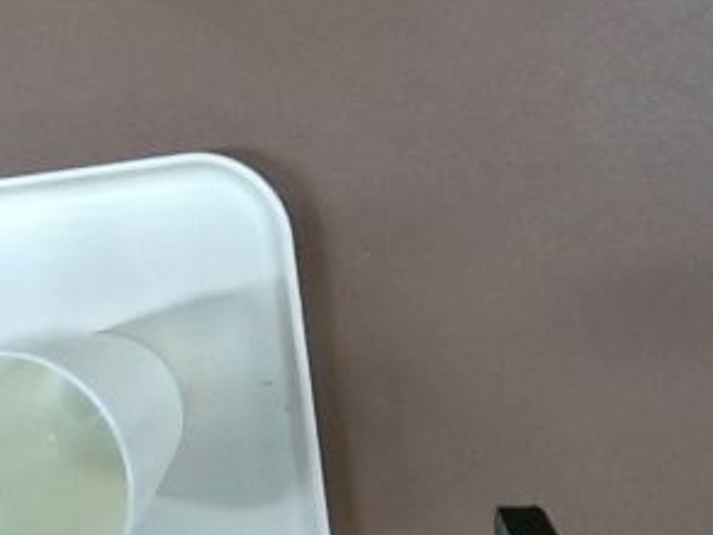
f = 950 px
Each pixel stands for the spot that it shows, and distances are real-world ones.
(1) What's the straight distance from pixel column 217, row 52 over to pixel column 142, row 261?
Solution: 8.0 centimetres
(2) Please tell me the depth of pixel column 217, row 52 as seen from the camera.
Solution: 32.7 centimetres
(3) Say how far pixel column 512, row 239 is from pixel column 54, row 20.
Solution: 18.2 centimetres
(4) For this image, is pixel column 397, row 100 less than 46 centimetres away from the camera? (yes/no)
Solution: yes
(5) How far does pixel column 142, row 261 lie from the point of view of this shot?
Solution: 33.5 centimetres
